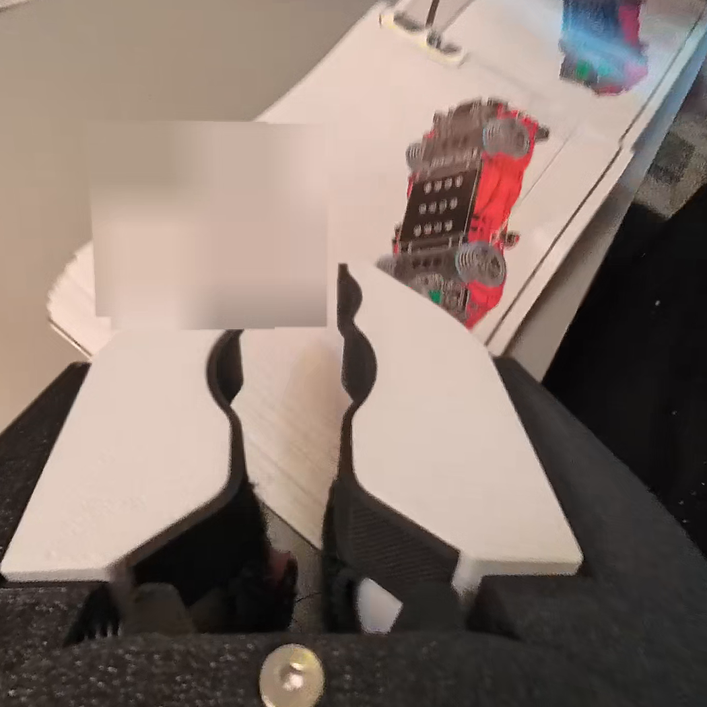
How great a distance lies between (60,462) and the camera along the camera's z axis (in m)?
0.074

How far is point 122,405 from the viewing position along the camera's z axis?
8.3 cm

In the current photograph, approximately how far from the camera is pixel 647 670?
0.060 metres

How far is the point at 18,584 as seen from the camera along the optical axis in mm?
61

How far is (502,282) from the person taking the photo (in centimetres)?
20.7

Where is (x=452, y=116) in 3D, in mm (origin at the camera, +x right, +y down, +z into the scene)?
(39, -99, 220)

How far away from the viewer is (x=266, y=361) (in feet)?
0.595

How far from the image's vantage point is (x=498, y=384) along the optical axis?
0.092 meters

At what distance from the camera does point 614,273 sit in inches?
11.15

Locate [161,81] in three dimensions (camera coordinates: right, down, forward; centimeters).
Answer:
(-8.2, -11.7, 21.3)

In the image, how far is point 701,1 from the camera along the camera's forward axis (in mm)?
321
